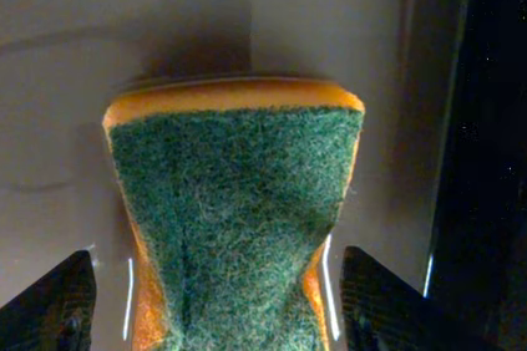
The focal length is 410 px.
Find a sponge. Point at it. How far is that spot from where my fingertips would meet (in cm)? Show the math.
Where the fingertips would meet: pixel (217, 271), depth ~ 9.5 cm
Sponge: pixel (234, 149), depth ~ 8.4 cm
Ahead = object depth - fingertip depth = 8.4 - 9.5 = -1.1 cm
Right of the fingertips ~ 0.4 cm
Down from the fingertips ~ -2.9 cm
Straight-line distance = sqrt(ahead**2 + right**2 + down**2) = sqrt((-1.1)**2 + 0.4**2 + (-2.9)**2) = 3.1 cm
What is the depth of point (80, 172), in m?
0.108
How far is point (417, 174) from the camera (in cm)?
11.3
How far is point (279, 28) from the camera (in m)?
0.102
